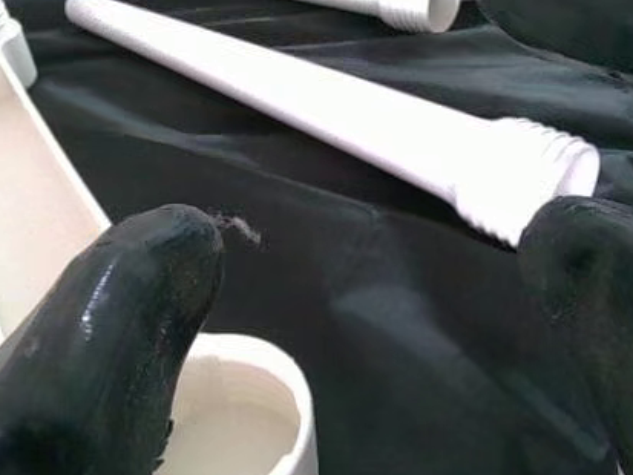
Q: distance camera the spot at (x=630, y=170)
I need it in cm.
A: 27.5 cm
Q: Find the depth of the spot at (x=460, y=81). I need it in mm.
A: 330 mm
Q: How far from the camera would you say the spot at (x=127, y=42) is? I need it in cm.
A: 36.1 cm
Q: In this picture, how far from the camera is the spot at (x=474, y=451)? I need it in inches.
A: 6.9 in
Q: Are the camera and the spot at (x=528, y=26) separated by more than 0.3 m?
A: No
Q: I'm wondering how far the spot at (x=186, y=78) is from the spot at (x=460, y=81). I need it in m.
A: 0.151 m
